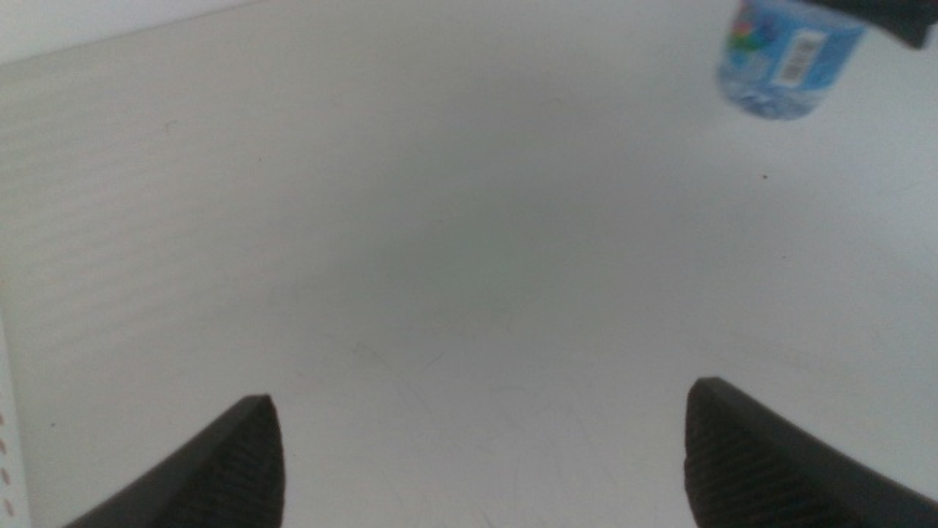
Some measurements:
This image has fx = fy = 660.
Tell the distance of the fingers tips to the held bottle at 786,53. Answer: ~331 millimetres.
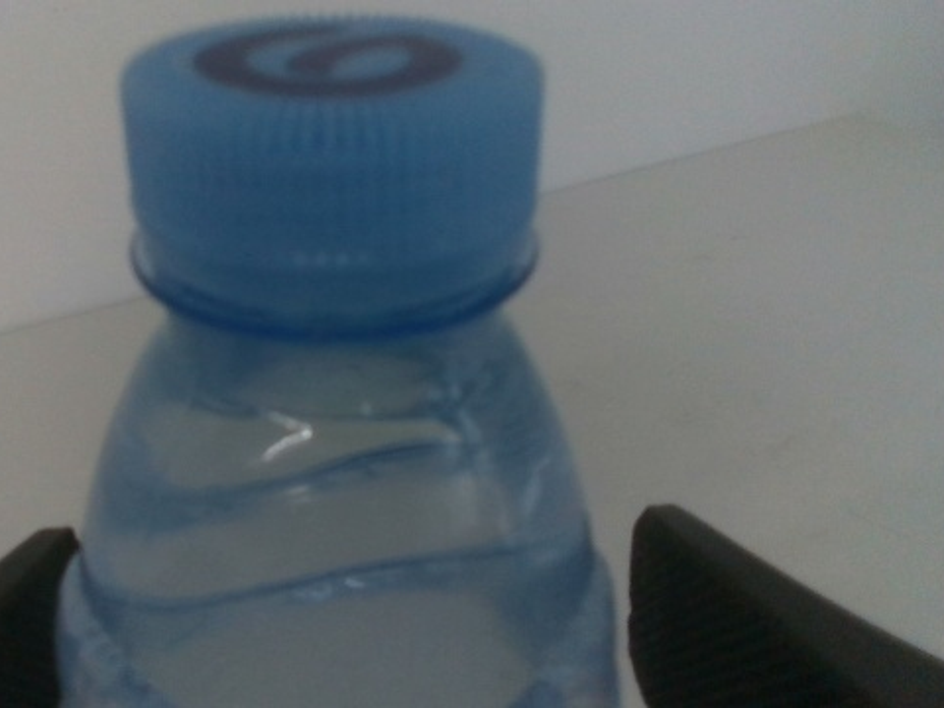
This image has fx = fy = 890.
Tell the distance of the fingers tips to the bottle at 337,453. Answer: ~173 millimetres.
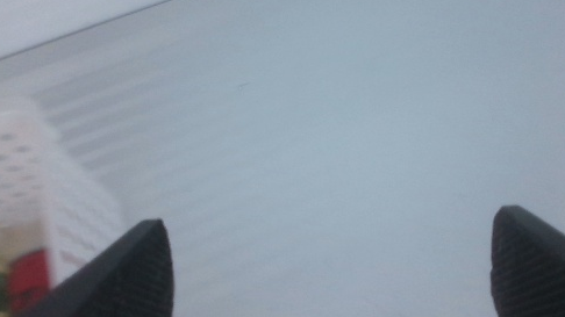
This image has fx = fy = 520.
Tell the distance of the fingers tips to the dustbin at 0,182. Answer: ~309 millimetres.
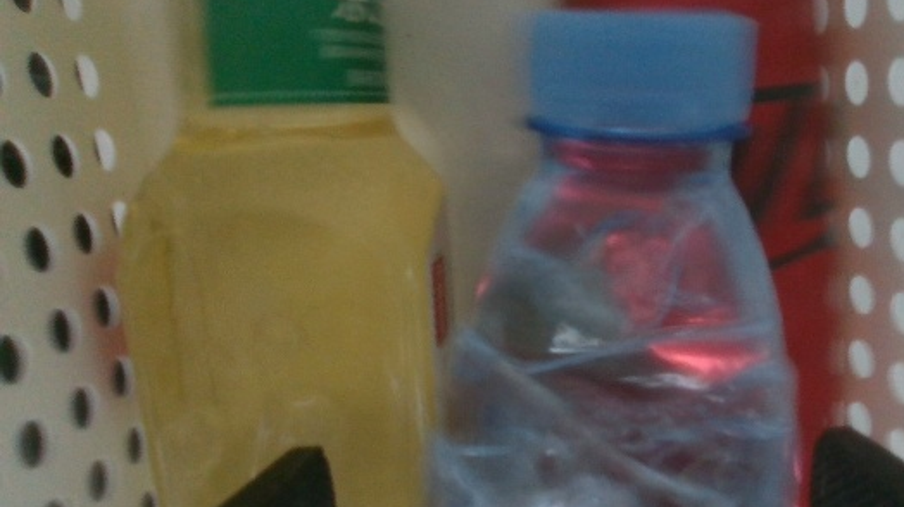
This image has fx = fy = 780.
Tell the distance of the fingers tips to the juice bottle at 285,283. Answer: ~74 millimetres.
